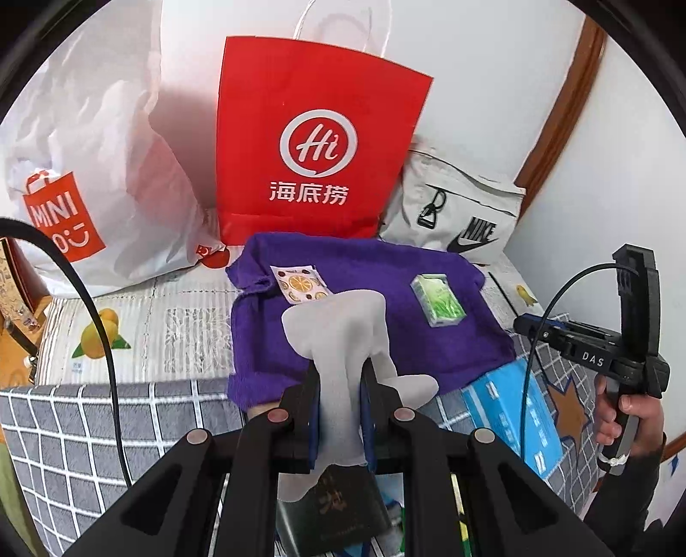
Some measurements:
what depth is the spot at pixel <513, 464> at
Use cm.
4.8

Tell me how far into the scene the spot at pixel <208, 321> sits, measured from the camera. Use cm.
26.3

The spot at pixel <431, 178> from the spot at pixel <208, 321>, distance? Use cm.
35.8

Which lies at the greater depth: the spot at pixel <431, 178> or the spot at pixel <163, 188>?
spot at pixel <431, 178>

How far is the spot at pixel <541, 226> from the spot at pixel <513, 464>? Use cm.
76.4

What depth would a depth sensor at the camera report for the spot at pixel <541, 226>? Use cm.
55.4

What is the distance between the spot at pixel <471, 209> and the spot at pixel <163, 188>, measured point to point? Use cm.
43.2

